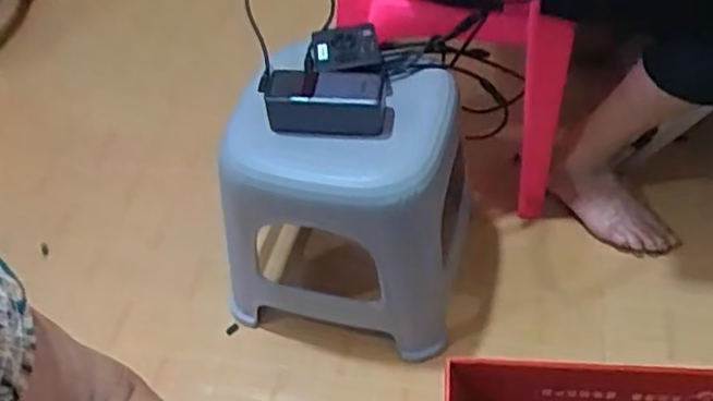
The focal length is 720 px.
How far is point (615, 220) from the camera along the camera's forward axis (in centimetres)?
104.8

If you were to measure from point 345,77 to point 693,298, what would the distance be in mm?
597

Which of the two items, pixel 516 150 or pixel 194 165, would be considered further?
pixel 194 165

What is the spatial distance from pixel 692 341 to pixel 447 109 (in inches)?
19.36

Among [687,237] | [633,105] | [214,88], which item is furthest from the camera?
[214,88]

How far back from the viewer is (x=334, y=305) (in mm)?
927

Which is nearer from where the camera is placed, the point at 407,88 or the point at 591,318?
the point at 407,88

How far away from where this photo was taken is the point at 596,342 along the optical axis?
103.8 centimetres

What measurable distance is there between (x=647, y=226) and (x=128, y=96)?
1.106 metres

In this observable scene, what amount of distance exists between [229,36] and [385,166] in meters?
0.798

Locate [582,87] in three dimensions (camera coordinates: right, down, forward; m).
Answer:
(0.318, -0.159, 1.013)

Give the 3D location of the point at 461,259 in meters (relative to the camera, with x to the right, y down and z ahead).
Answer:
(0.150, 0.085, 1.028)

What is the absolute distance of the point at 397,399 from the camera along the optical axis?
95.2 cm

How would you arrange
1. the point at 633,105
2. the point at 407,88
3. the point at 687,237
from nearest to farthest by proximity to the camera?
the point at 407,88 < the point at 633,105 < the point at 687,237

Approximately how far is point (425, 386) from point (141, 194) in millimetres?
878

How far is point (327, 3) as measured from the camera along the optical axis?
97.5cm

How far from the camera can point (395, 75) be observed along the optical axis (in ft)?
2.880

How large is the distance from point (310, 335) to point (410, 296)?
0.186 metres

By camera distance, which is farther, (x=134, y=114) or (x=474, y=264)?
(x=134, y=114)

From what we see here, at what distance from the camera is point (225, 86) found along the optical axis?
1.518 meters

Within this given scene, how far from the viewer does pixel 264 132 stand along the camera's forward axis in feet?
2.717

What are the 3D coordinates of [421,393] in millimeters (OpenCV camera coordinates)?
(85, 253, 940)

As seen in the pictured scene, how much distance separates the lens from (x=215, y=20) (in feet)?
4.905
